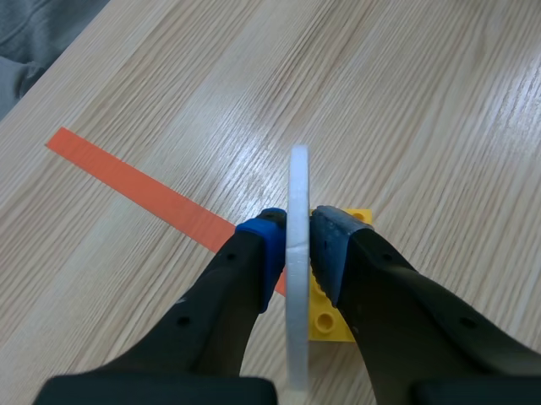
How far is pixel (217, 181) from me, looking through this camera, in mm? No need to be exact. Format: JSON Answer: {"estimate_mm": 220}
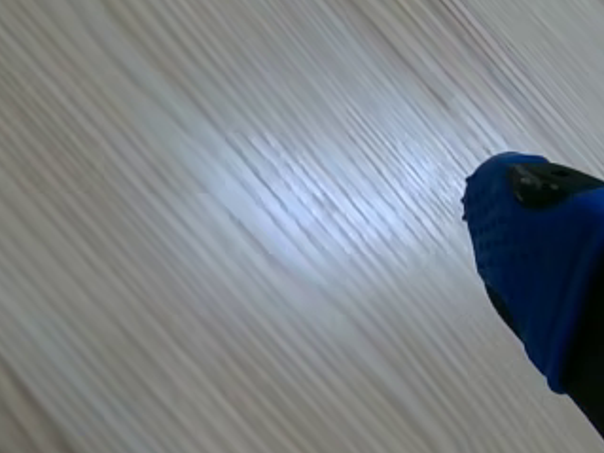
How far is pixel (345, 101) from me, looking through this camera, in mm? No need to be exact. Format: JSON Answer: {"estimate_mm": 260}
